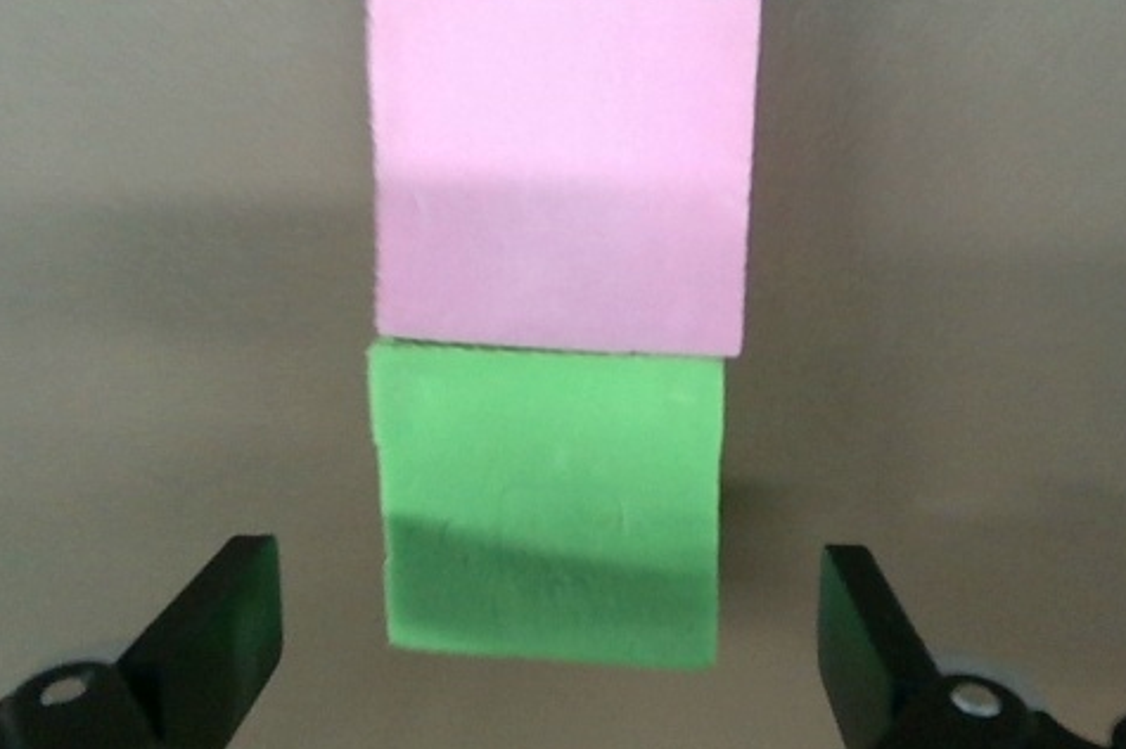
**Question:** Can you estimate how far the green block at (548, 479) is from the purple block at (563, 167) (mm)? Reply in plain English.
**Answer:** My estimate is 53 mm.

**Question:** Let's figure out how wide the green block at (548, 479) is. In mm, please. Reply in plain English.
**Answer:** Looks like 58 mm.

